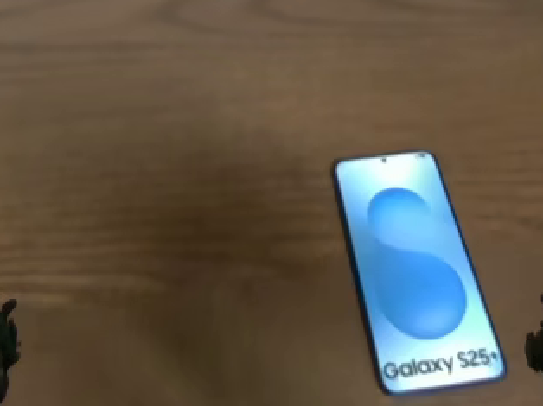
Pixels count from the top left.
- wondering how long the phone is
Answer in a sentence.
- Taking its longest dimension, the phone measures about 156 mm.
- would the phone be more than 100 mm across
Return a boolean.
- false
- How far away does the phone sit from the point where this was shot? Answer in a sentence.
- Along the camera's viewing axis, the phone is 341 mm out.
